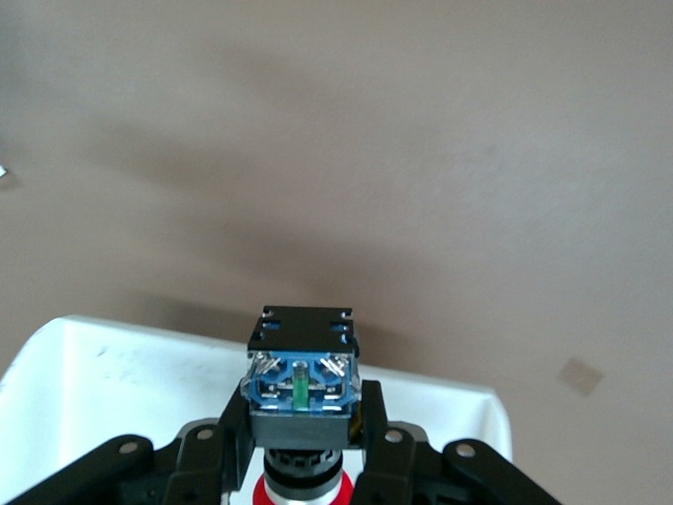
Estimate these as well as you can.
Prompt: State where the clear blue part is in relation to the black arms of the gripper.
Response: The clear blue part is between the two black arms.

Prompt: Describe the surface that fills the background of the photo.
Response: It is a plain, beige-grey surface with soft shadows and a few small marks.

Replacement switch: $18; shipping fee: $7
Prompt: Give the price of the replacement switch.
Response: $18

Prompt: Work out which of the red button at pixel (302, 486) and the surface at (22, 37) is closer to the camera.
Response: The red button at pixel (302, 486) is nearer.

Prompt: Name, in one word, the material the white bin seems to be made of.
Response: Plastic

